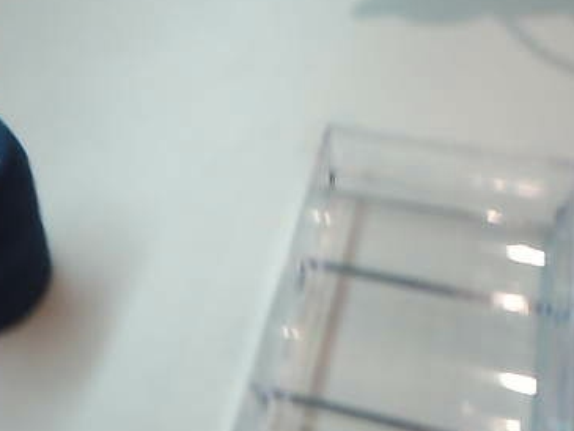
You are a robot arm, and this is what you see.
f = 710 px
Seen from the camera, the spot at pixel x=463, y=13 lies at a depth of 29.0 centimeters.
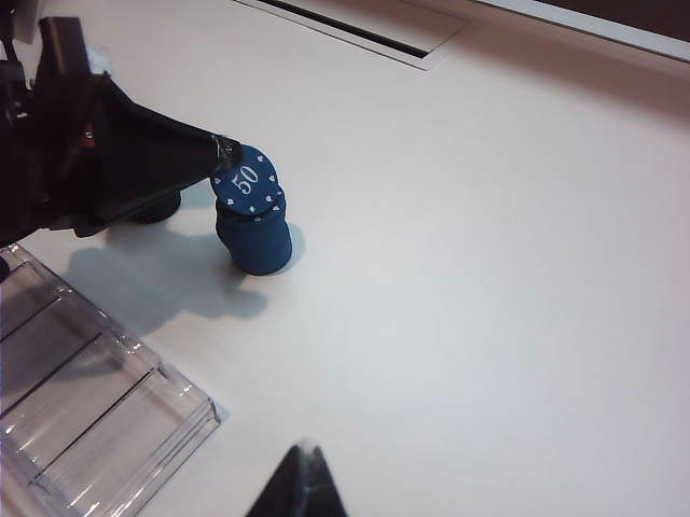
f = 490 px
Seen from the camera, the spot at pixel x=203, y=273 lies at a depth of 30.8 centimeters.
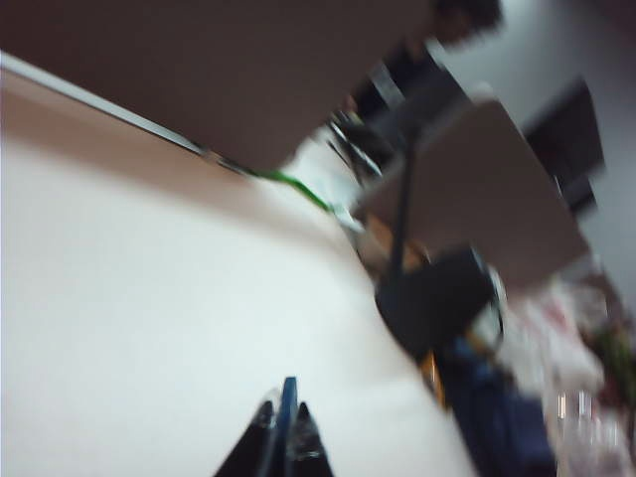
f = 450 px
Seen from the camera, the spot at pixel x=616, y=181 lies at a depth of 293.8 centimeters.
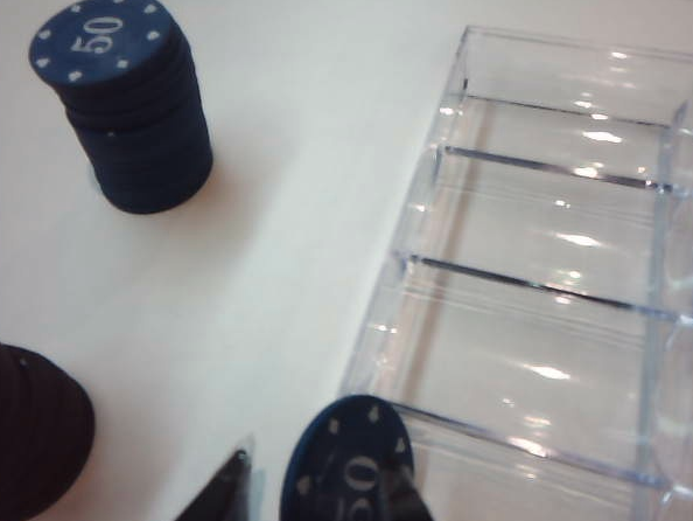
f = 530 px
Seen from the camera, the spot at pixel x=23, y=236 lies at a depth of 17.9 centimeters.
